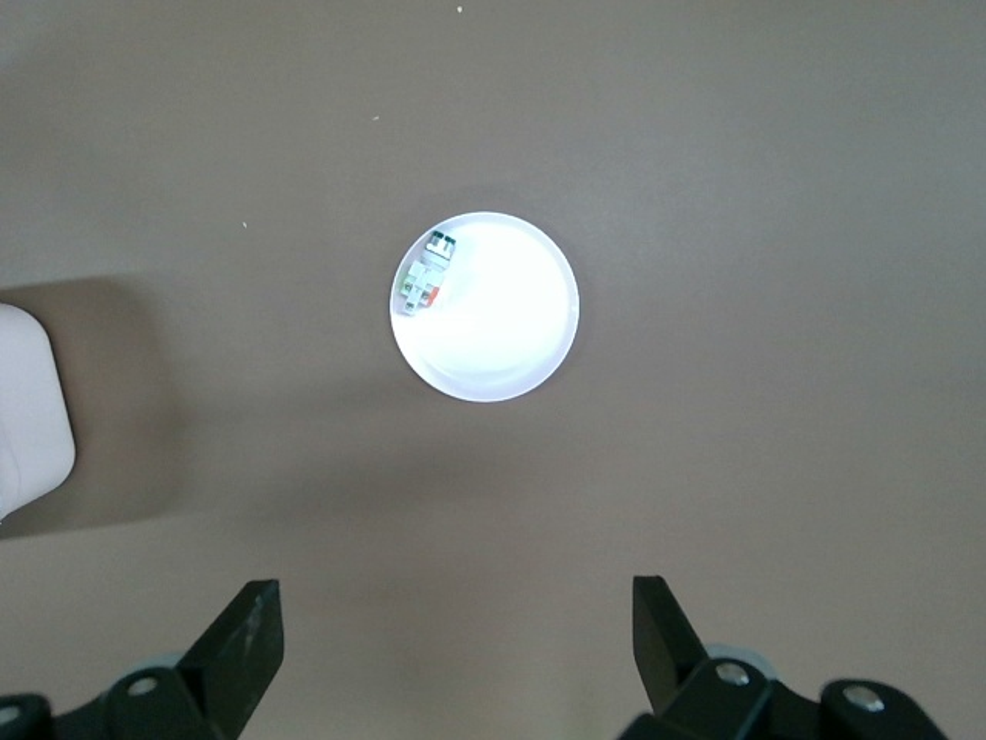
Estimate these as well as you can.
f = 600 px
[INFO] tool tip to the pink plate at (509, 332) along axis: 444 millimeters
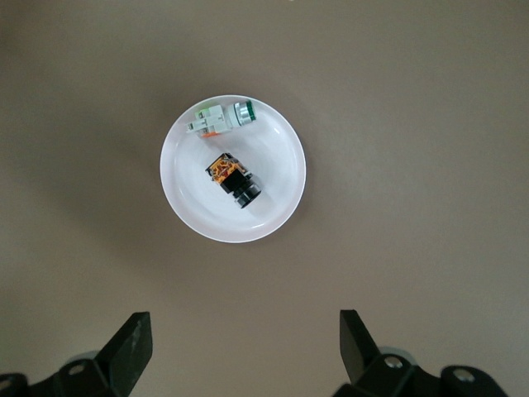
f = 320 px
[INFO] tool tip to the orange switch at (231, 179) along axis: 234 millimeters
